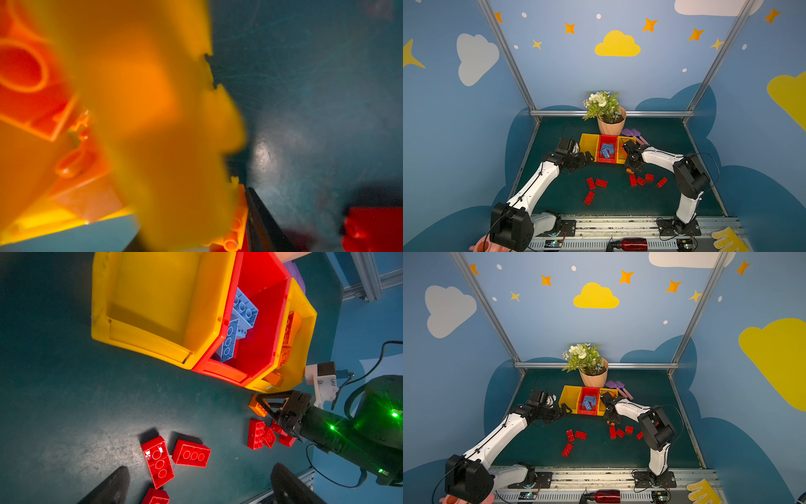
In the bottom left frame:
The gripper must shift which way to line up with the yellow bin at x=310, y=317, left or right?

I'm going with right.

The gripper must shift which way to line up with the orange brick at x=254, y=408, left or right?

I'm going with right.

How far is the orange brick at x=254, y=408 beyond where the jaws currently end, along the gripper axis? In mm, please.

213 millimetres more.

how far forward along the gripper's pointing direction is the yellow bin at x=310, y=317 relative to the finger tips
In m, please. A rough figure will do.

0.26 metres along the approach axis.

